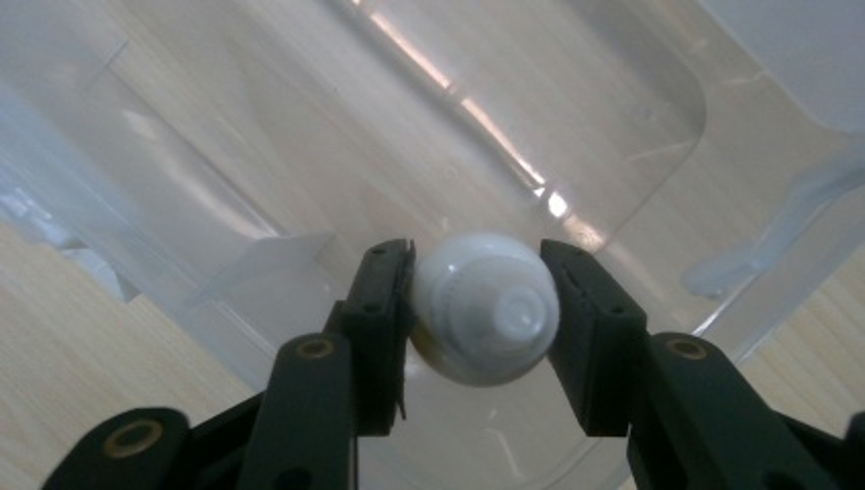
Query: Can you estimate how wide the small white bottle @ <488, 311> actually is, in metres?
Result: 0.028 m
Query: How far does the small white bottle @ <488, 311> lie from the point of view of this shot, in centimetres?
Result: 7.9 cm
